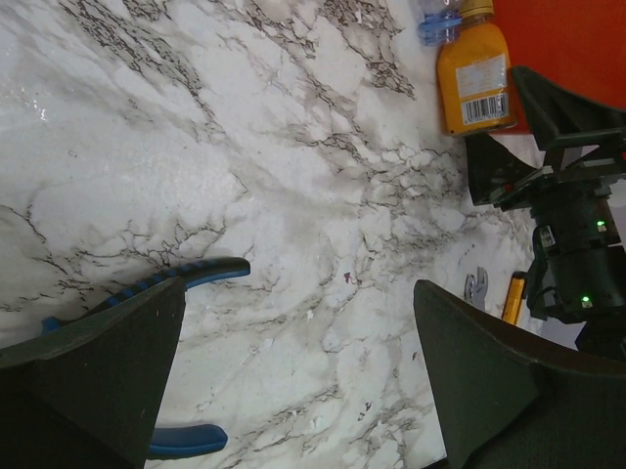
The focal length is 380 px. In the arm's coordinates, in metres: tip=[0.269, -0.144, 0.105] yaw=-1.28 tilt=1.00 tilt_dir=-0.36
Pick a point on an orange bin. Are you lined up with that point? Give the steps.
Orange bin: pixel (570, 39)
Where the gripper would land, going straight down: (196, 258)
Error right in the picture ≈ 0.298 m
Error up in the picture ≈ 0.162 m
Picture right, in the arm's axes = (cos(yaw), sin(yaw)) = (cos(-1.28), sin(-1.28)) = (0.287, -0.958)
Picture up, in the arm's axes = (-sin(yaw), cos(yaw)) = (0.958, 0.287)
Move = error right × picture right + error up × picture up = 0.298 × (0.287, -0.958) + 0.162 × (0.958, 0.287) = (0.241, -0.239) m
New position = tip + move = (0.269, -0.144) + (0.241, -0.239) = (0.510, -0.383) m
Distance to move = √(0.241² + (-0.239)²) = 0.339 m
Lined up (within 0.02 m)? 0.339 ≥ 0.02, so no
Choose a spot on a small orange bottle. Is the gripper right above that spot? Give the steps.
Small orange bottle: pixel (474, 63)
Where the gripper would land, going straight down: (196, 258)
Error right in the picture ≈ 0.248 m
Error up in the picture ≈ 0.145 m
Picture right, in the arm's axes = (cos(yaw), sin(yaw)) = (cos(-1.28), sin(-1.28)) = (0.287, -0.958)
Picture up, in the arm's axes = (-sin(yaw), cos(yaw)) = (0.958, 0.287)
Move = error right × picture right + error up × picture up = 0.248 × (0.287, -0.958) + 0.145 × (0.958, 0.287) = (0.210, -0.196) m
New position = tip + move = (0.269, -0.144) + (0.210, -0.196) = (0.479, -0.340) m
Distance to move = √(0.210² + (-0.196)²) = 0.287 m
Lined up (within 0.02 m)? 0.287 ≥ 0.02, so no
